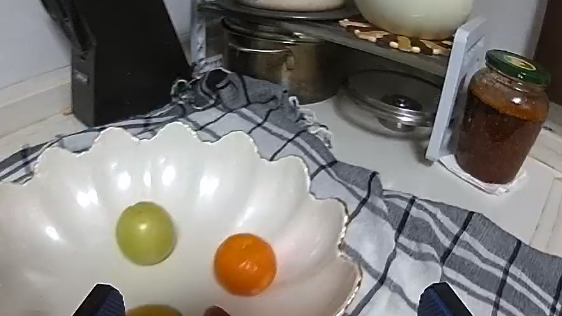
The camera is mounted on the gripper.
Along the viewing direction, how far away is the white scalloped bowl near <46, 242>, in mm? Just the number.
292
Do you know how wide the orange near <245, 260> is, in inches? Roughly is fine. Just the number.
2
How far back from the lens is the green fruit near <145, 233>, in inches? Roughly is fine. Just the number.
11
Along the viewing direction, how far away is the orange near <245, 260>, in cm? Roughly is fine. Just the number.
27
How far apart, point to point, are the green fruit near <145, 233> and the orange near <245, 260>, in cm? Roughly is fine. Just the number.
8
